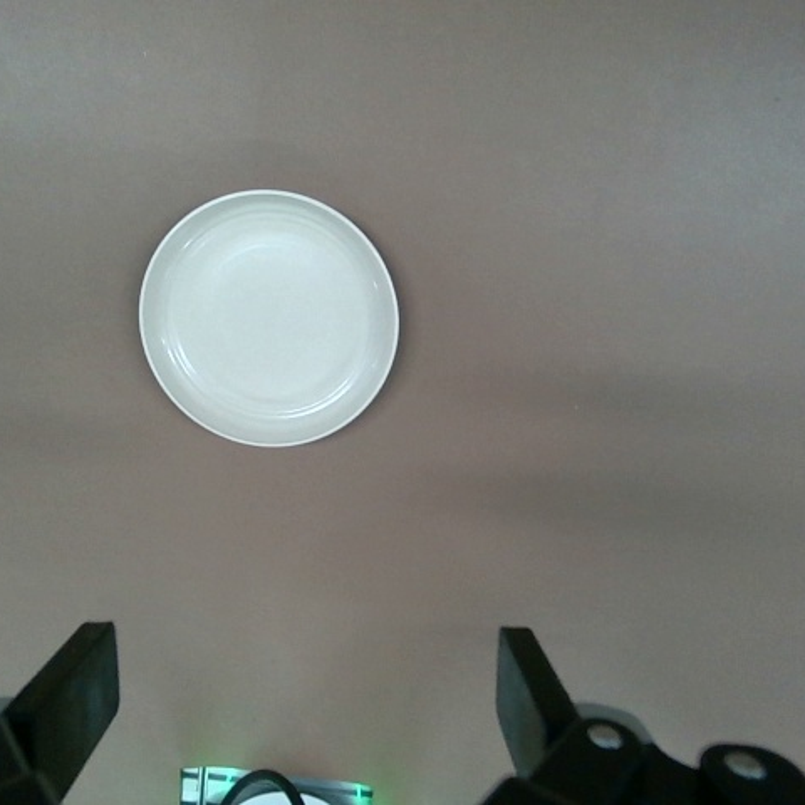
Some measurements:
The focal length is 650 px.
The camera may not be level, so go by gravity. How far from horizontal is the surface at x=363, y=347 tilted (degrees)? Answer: 22
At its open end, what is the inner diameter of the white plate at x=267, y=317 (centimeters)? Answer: 18.9
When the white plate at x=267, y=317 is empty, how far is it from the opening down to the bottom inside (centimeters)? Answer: 1.8
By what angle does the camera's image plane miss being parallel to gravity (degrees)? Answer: 73
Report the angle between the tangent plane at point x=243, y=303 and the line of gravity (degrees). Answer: 89
